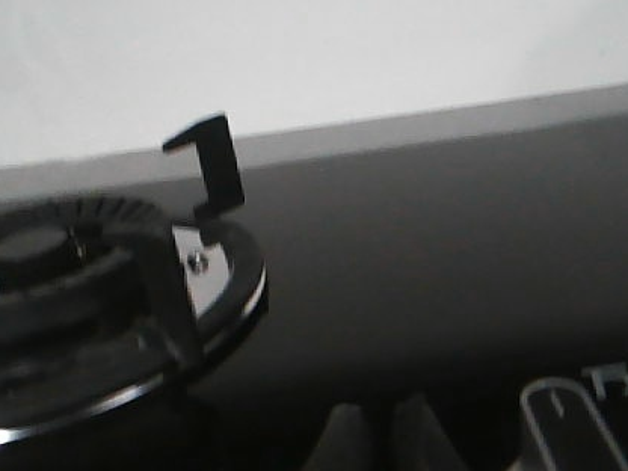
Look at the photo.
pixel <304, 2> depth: 52.8cm
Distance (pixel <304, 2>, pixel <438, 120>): 12.5cm
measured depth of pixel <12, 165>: 57.4cm
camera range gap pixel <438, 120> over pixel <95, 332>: 24.8cm
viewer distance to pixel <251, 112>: 56.0cm
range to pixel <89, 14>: 53.0cm
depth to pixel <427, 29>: 53.8cm
